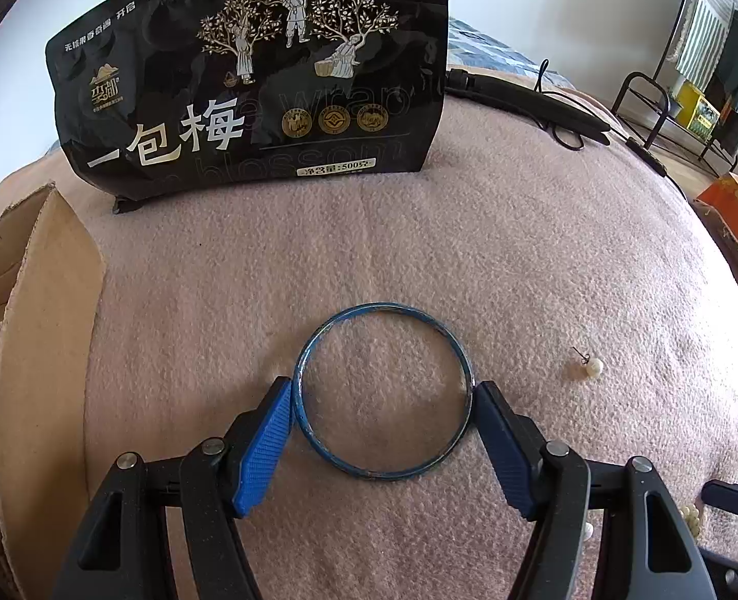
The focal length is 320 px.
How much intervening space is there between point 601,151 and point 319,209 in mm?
300

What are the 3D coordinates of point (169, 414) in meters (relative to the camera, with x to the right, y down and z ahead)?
(-0.081, 0.046, 0.104)

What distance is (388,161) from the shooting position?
17.4 cm

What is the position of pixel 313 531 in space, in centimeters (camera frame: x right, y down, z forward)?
(-2.0, 7.9, 8.6)

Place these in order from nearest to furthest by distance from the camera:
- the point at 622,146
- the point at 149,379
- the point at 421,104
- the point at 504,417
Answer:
the point at 504,417
the point at 149,379
the point at 421,104
the point at 622,146

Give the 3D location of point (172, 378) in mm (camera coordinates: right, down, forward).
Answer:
(-83, 32, 112)

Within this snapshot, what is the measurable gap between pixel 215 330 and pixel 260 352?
0.024m

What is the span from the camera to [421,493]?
9.5cm

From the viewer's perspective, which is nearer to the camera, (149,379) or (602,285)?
(149,379)

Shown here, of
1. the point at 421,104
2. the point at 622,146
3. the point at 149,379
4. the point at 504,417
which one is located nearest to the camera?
the point at 504,417

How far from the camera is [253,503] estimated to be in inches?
2.67

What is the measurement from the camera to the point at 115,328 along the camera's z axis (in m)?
0.122

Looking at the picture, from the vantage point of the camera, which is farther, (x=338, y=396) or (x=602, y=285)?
(x=602, y=285)

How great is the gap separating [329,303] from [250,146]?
0.100 metres

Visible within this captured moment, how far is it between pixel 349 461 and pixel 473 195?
15.7 cm

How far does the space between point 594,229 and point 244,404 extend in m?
0.226

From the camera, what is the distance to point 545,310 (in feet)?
0.443

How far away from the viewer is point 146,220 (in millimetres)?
160

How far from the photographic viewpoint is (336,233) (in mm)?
155

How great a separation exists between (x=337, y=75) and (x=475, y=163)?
113mm

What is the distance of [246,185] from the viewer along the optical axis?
173mm

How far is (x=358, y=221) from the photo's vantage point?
15.9cm

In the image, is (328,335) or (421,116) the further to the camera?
(421,116)
